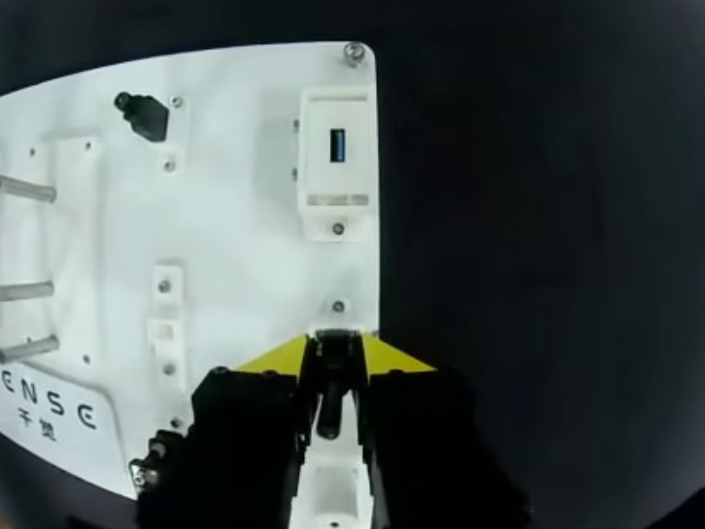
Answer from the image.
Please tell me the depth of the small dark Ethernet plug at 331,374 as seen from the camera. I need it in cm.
About 10.3 cm.
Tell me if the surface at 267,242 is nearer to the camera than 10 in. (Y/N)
Y
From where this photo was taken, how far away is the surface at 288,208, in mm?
149 mm or so.
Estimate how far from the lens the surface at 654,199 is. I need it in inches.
Roughly 6.1 in.
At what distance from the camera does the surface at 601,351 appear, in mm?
About 159 mm.
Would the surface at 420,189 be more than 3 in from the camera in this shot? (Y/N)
Y
